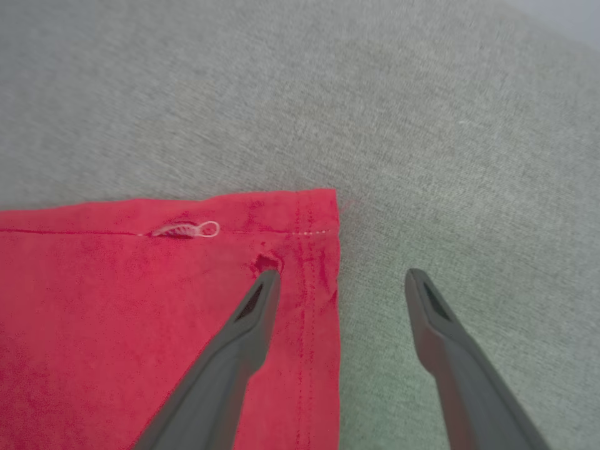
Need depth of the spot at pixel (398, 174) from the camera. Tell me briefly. Roughly 15.1 cm from the viewpoint.
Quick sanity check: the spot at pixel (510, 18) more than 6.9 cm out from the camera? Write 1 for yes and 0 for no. 1
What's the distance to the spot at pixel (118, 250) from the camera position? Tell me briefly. Approximately 13.8 cm.
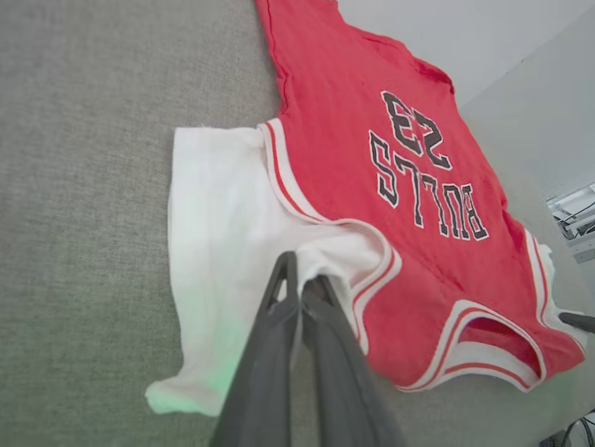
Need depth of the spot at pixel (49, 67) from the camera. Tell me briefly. Roughly 14.0 cm from the viewpoint.
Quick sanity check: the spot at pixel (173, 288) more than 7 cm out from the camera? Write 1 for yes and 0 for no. 1
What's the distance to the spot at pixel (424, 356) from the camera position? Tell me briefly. Approximately 17.3 cm.
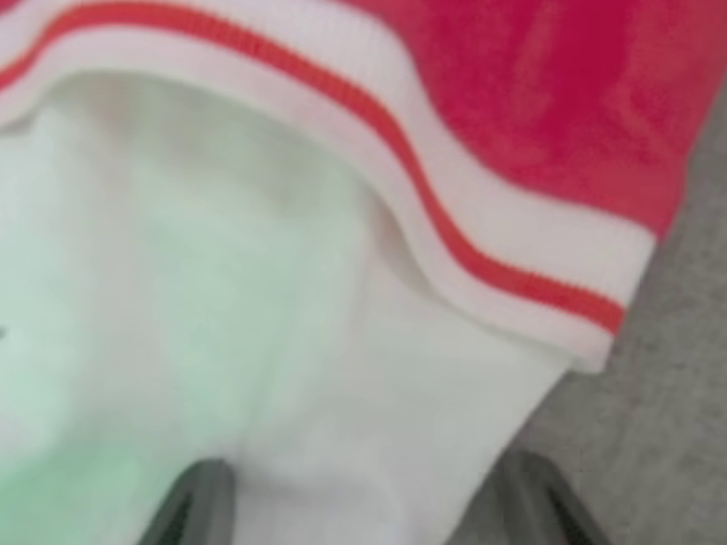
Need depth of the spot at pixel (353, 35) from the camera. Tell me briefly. Roughly 8.9 cm from the viewpoint.
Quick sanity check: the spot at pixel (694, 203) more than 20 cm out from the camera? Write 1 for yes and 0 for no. 0
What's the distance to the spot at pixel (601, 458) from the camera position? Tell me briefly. Approximately 9.6 cm.
